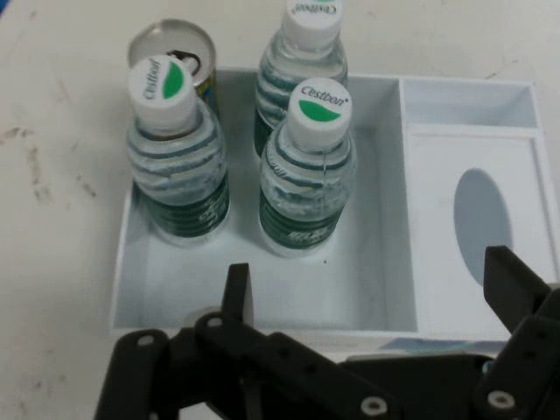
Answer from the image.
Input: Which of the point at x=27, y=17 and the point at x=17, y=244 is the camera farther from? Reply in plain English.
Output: Checking the point at x=27, y=17 against the point at x=17, y=244, the farther from the camera turns out to be the point at x=27, y=17.
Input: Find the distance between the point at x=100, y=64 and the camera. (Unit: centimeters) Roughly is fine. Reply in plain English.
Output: The distance from the camera to the point at x=100, y=64 is 49cm.
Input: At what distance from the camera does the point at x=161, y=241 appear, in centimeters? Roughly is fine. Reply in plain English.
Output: The point at x=161, y=241 lies at roughly 41cm from the camera.
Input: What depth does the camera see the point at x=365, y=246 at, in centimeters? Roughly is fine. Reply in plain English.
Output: The depth of the point at x=365, y=246 is 42cm.
